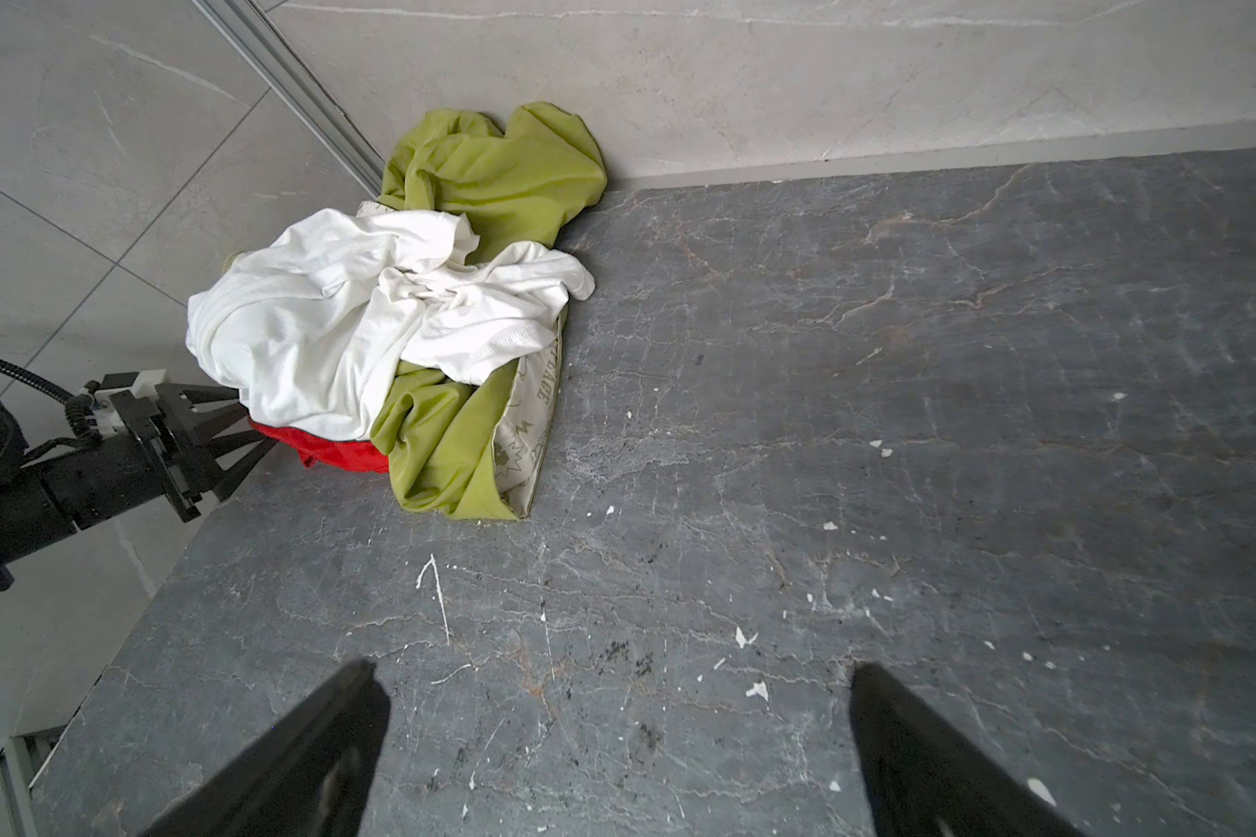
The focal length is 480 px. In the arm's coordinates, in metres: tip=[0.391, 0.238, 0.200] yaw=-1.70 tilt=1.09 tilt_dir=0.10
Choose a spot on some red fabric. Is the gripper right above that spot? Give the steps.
Red fabric: pixel (358, 456)
Going straight down, the gripper lands at: (759, 720)
Error right in the image ≈ -0.322 m
Error up in the image ≈ 0.198 m
Image right, in the arm's axes = (cos(yaw), sin(yaw)) = (cos(-1.70), sin(-1.70)) = (-0.129, -0.992)
Image up, in the arm's axes = (-sin(yaw), cos(yaw)) = (0.992, -0.129)
Move = error right × image right + error up × image up = -0.322 × (-0.129, -0.992) + 0.198 × (0.992, -0.129) = (0.238, 0.294) m
New position = tip + move = (0.391, 0.238) + (0.238, 0.294) = (0.629, 0.532) m
Length of the move = √(0.238² + 0.294²) = 0.378 m
Lined up (within 0.02 m)? 0.378 ≥ 0.02, so no
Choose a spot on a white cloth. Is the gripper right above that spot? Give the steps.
White cloth: pixel (358, 294)
Going straight down, the gripper lands at: (759, 720)
Error right in the image ≈ -0.280 m
Error up in the image ≈ 0.301 m
Image right, in the arm's axes = (cos(yaw), sin(yaw)) = (cos(-1.70), sin(-1.70)) = (-0.129, -0.992)
Image up, in the arm's axes = (-sin(yaw), cos(yaw)) = (0.992, -0.129)
Move = error right × image right + error up × image up = -0.280 × (-0.129, -0.992) + 0.301 × (0.992, -0.129) = (0.335, 0.239) m
New position = tip + move = (0.391, 0.238) + (0.335, 0.239) = (0.726, 0.477) m
Length of the move = √(0.335² + 0.239²) = 0.412 m
Lined up (within 0.02 m)? 0.412 ≥ 0.02, so no
